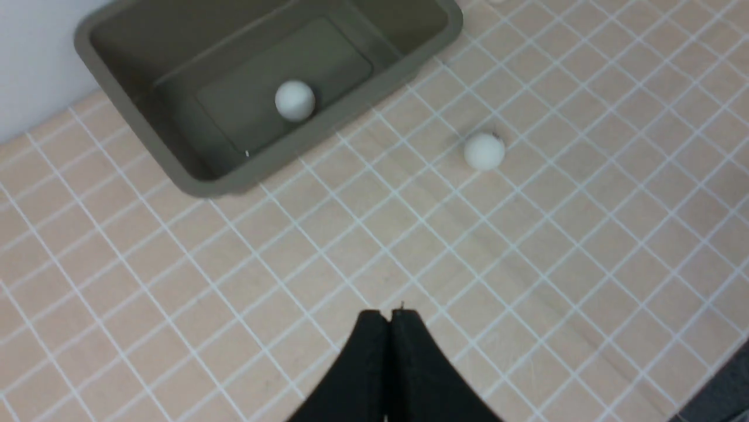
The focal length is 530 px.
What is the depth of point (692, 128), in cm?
55.7
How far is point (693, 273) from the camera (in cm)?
50.2
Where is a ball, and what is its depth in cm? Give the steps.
Position in the image: (295, 97)
Opposite edges: (294, 80), (294, 122)
Size in pixels = 122 - 80 = 42 px
Actual size ≈ 4.1 cm
Distance from the camera = focal length × actual size / size in pixels = 530 × 4.1 / 42 = 51.7 cm
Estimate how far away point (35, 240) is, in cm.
50.3
